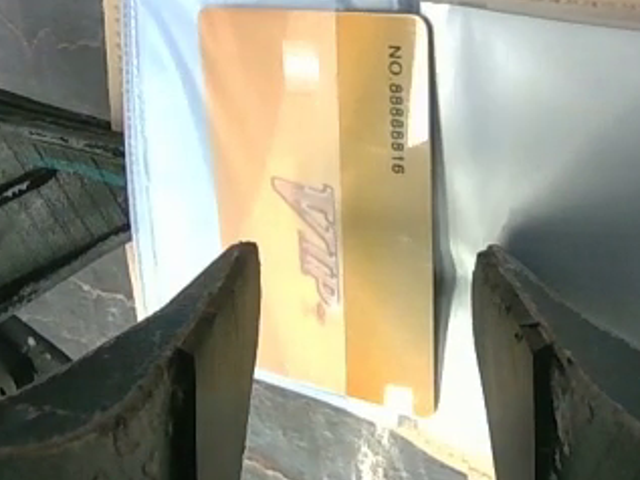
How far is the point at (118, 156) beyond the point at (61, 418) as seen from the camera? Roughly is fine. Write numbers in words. Four inches.
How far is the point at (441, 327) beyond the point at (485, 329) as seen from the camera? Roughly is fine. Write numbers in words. One inch.
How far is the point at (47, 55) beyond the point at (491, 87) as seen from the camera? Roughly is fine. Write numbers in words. Four inches.
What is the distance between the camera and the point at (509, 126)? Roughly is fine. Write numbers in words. Five inches.
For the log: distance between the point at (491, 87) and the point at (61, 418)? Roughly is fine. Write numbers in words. Four inches.
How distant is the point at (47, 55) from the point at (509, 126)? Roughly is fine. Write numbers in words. Six inches.
